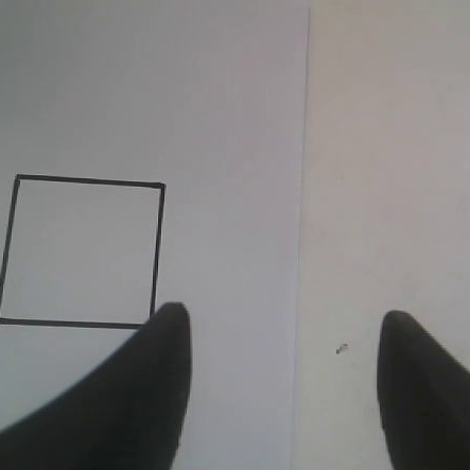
I'm curious how wide the drawn square is. Use centimetres. Round it. Don't use digits.
Answer:
nine centimetres
What distance separates the white paper sheet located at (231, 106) from the camera in centimetres? Round it. Don't use digits.
Answer:
thirty-three centimetres
What's the depth to the drawn square in centimetres? Round it. Don't use digits.
Answer:
thirty centimetres
